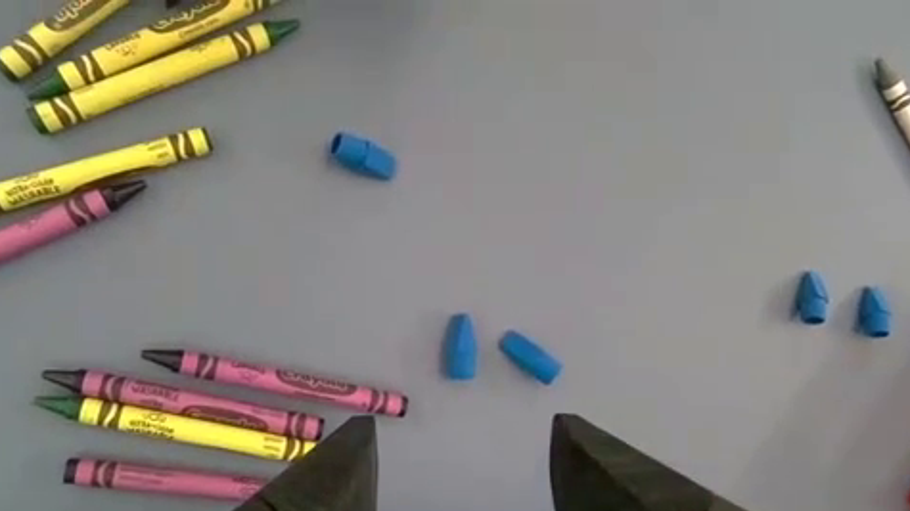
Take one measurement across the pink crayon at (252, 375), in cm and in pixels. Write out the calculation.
Physical span: about 9.3 cm
Edge pixels: (142, 353), (407, 408)
Span in the image = sqrt((407 - 142)^2 + (408 - 353)^2) = 271 px
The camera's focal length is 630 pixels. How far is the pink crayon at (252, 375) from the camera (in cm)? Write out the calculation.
Depth = focal length * physical span / span in the image = 630 * 9.3 / 271 = 21.6 cm
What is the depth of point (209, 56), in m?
0.207
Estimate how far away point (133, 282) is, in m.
0.209
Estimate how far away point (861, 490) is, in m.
0.305
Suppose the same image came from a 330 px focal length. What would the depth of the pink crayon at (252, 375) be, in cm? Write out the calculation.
Depth = focal length * physical span / span in the image = 330 * 9.3 / 271 = 11.3 cm
